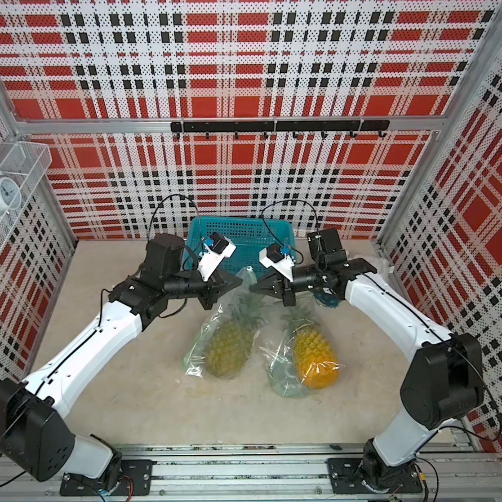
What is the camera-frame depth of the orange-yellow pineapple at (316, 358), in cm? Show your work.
Physical size ~ 16.2 cm
Edges: (306, 327), (327, 388)
Size in pixels = sqrt((327 - 306)**2 + (388 - 327)**2) = 65 px
Focal length ~ 330 px
Depth = focal length * physical size / size in pixels = 330 * 16.2 / 65 = 82.2 cm
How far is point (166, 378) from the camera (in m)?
0.905
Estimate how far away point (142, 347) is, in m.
0.955
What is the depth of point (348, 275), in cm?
61.4
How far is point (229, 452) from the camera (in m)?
0.813
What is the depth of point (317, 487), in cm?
74.0
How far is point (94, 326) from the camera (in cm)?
50.1
